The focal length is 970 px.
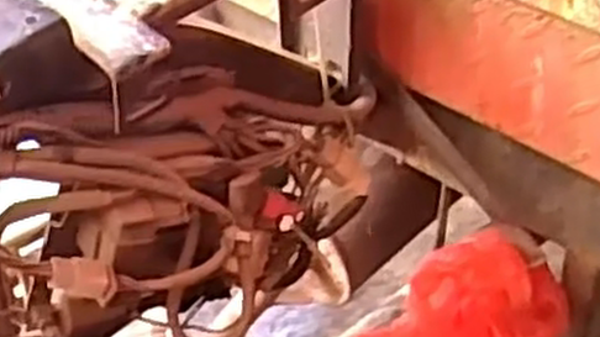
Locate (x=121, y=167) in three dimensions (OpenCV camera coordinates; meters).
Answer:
(-0.097, -0.001, 0.524)

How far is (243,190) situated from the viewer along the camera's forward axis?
0.587 metres

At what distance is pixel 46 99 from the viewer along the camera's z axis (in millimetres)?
507

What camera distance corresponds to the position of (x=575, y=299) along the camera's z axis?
0.758 m

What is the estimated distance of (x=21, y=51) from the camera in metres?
0.489

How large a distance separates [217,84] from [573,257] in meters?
0.306

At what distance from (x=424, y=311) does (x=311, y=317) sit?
22.26 inches

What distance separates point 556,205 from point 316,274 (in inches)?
13.84

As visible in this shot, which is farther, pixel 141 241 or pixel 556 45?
pixel 556 45

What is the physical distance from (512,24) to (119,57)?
265 millimetres

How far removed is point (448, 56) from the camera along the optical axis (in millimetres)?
691

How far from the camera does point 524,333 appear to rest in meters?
0.717

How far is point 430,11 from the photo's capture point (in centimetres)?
67.9

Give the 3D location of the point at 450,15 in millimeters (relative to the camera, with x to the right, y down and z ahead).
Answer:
(102, -105, 669)

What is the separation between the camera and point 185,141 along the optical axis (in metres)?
0.566

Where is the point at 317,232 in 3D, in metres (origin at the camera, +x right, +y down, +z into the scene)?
(0.012, 0.044, 0.661)

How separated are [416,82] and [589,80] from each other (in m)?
0.145

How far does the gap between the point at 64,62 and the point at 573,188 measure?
0.397 meters

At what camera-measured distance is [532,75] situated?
64.7cm
